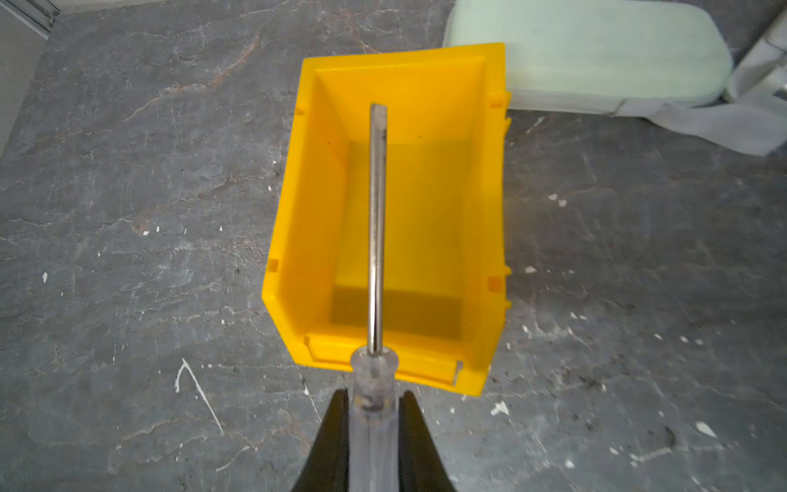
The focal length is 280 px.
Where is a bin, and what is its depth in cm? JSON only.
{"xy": [441, 89], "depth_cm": 17.0}
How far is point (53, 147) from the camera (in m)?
0.319
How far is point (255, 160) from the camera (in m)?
0.258
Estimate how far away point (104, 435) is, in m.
0.238
